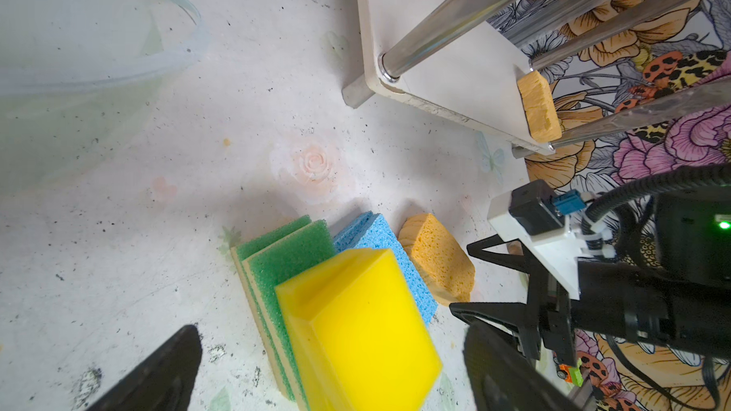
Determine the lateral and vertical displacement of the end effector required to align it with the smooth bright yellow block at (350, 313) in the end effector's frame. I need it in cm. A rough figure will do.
right 1 centimeter, then down 4 centimeters
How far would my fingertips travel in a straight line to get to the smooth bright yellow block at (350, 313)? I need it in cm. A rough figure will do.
around 6 centimeters
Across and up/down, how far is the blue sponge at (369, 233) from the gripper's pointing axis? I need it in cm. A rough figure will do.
right 4 centimeters / down 7 centimeters
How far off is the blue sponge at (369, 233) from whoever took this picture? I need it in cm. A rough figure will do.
around 26 centimeters
